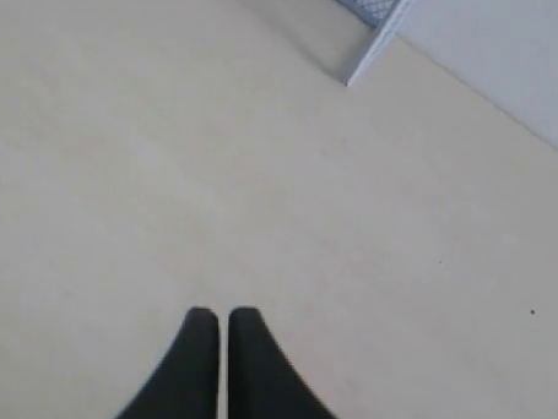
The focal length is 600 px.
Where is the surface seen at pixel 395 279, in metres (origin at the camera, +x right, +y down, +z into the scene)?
(0.091, 0.055, 0.485)

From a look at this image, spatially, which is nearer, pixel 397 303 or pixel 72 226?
pixel 72 226

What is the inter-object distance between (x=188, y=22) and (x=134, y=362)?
303mm

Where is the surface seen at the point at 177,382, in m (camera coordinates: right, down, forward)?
(-0.015, 0.025, 0.087)

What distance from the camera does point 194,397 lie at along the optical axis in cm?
8.3

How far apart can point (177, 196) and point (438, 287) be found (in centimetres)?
21.8

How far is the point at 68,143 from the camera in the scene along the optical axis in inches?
17.82

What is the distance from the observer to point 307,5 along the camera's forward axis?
58.8 centimetres

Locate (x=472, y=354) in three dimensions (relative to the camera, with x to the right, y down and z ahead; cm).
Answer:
(14.5, 10.9, 47.7)

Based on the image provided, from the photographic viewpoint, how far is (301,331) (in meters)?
0.444

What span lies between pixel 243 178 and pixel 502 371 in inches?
9.64

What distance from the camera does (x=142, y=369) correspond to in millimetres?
400

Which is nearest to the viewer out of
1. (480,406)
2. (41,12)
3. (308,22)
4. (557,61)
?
(480,406)

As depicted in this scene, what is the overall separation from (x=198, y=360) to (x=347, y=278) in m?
0.387

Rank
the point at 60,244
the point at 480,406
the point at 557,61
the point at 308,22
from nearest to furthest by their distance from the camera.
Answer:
the point at 60,244 < the point at 480,406 < the point at 557,61 < the point at 308,22

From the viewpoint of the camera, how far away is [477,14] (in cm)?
54.0

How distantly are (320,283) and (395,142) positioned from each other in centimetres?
15.8

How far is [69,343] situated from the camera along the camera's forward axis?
39.3 cm

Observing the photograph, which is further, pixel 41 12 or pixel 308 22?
pixel 308 22

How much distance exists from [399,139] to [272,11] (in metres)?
0.170

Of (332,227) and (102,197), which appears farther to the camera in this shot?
(332,227)

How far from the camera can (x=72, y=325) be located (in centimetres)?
39.9

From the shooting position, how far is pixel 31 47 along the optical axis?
0.479m
